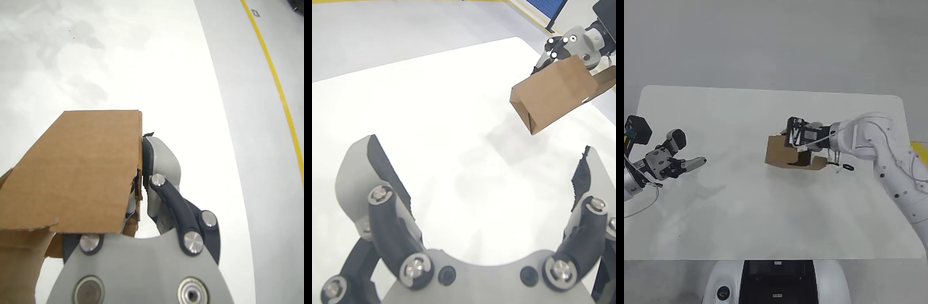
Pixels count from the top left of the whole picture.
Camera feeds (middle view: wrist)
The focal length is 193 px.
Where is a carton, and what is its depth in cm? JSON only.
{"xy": [558, 94], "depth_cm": 29.7}
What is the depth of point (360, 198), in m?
0.073
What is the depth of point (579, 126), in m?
0.603
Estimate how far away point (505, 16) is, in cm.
249.2
